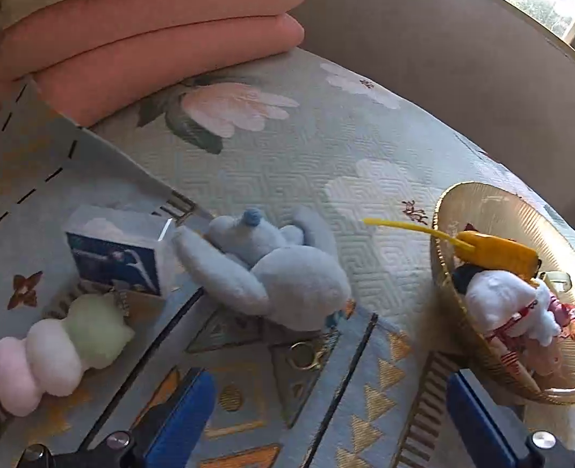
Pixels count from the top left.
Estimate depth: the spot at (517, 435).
5.4 cm.
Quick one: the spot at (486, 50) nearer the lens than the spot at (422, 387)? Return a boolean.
False
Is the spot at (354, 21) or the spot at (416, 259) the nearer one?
The spot at (416, 259).
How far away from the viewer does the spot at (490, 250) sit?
24.0 cm.
